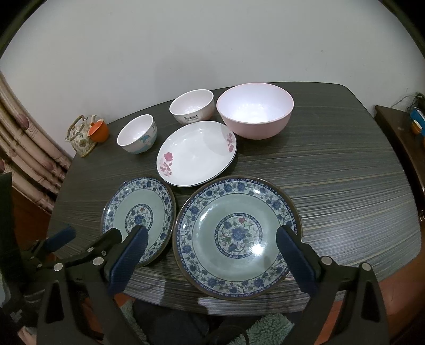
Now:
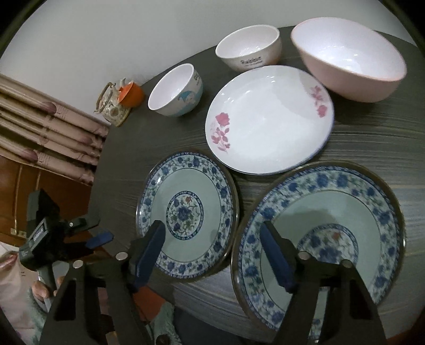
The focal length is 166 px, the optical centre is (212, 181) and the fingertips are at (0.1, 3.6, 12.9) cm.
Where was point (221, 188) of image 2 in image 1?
[165, 198]
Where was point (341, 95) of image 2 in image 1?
[245, 137]
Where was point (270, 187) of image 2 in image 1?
[194, 193]
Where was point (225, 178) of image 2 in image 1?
[167, 191]
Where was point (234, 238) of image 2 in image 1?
[173, 227]
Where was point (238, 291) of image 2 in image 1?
[179, 263]
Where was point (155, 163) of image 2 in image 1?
[118, 186]
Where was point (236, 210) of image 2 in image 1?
[174, 210]
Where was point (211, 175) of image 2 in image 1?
[158, 192]
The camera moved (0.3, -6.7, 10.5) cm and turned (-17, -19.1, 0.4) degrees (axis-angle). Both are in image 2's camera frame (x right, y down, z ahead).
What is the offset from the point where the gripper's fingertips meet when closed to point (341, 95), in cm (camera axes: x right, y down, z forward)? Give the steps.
In image 1: (245, 137)
Lens distortion: too large to triangulate
Depth by eye ≈ 12.8 cm
Right of the camera ≈ 15.0 cm
Down from the camera ≈ -10.0 cm
From the fingertips = (right, down, depth) - fingertips = (15.0, -10.0, 12.8) - (0.1, 3.6, 12.9) = (14.9, -13.6, -0.1) cm
Between the fingers? no
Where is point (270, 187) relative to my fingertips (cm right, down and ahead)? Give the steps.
In image 1: (194, 193)
Lens distortion: small
With the camera's turn undone = (194, 193) rotated by (17, 19.1, -0.4) degrees = (251, 142)
Disparity in y = 142 - 187 = -45 px
Pixels from centre = 142 - 181 = -39 px
Depth = (focal length * move down - pixels from centre * move ahead) / disparity = (166 * (-6.7) - (-39) * 10.5) / (-45) = (-1112.2 - (-409.5)) / (-45) = -702.7 / (-45) = 15.6 cm
Right of the camera ≈ 5.7 cm
Down from the camera ≈ 0.6 cm
From the fingertips = (right, down, depth) - fingertips = (5.7, 0.6, 15.6) - (0.1, 3.6, 12.9) = (5.6, -3.0, 2.7) cm
Between the fingers? no
